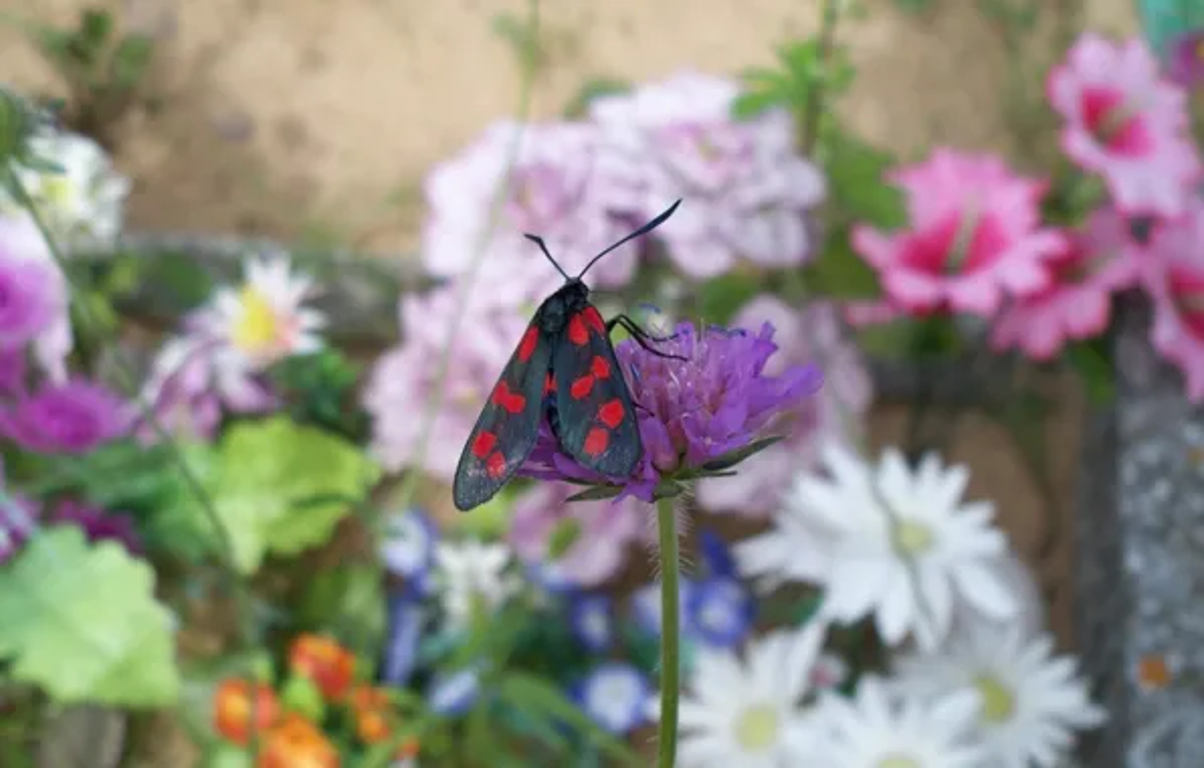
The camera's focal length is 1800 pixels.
How far from the camera would you say the black moth with red spots seen at (x=558, y=391) is? [centimeters] Reply in plain English.
Answer: The camera sees the black moth with red spots seen at (x=558, y=391) at a depth of 12.8 centimeters.
Which of these two is further from the camera: the spot at (x=9, y=126), the magenta flower seen at (x=691, y=409)? Reply in plain English.
Answer: Between the spot at (x=9, y=126) and the magenta flower seen at (x=691, y=409), the one lying at greater depth is the spot at (x=9, y=126).
What's the range from the camera to the spot at (x=536, y=415)? [centimeters] Reply in plain English.
Answer: Measured from the camera, the spot at (x=536, y=415) is 12.7 centimeters away.
Next, the distance between the magenta flower seen at (x=691, y=409) and the black moth with red spots seen at (x=558, y=391). [centimeters] Reply in plain English.
Answer: A straight line from the magenta flower seen at (x=691, y=409) to the black moth with red spots seen at (x=558, y=391) would be 1.0 centimeters long.
